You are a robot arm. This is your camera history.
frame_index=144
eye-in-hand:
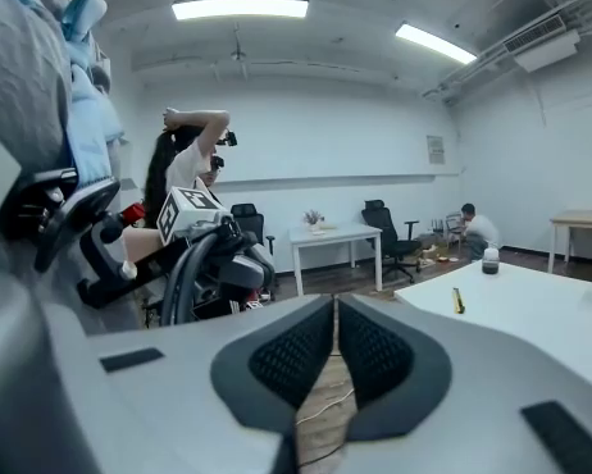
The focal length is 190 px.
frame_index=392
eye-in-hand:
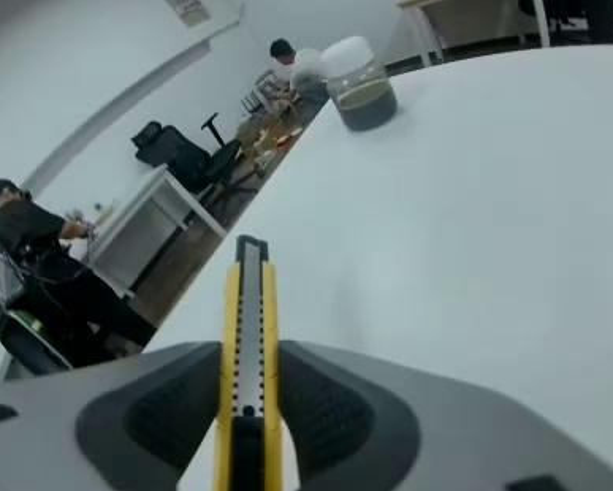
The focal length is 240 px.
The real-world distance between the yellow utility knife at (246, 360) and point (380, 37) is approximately 10.5 ft.
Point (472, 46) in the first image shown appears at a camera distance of 3.8 ft.
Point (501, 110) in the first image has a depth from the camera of 5.1 ft.
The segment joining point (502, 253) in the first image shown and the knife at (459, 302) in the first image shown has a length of 10.6 ft.
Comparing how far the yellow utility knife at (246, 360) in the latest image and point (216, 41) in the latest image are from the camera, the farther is point (216, 41) in the latest image.
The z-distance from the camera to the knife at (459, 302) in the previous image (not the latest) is 1.6 ft.
